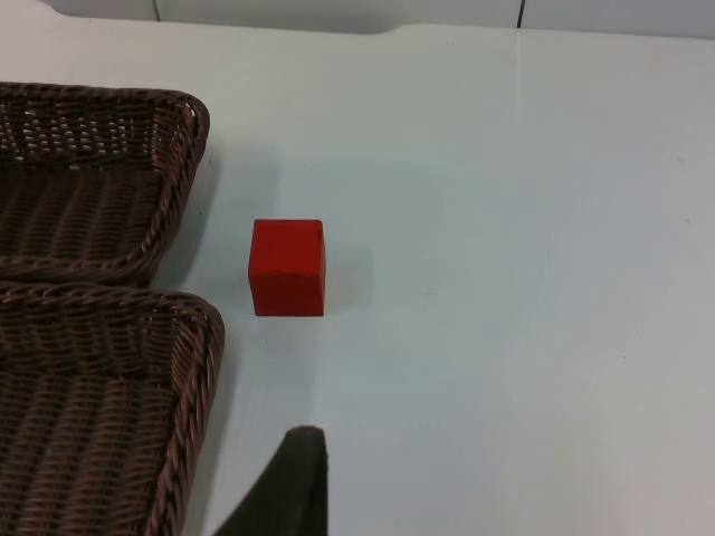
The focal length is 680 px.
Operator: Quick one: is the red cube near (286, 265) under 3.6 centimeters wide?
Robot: No.
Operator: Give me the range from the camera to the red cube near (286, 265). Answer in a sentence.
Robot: I'd say 44.8 centimeters.
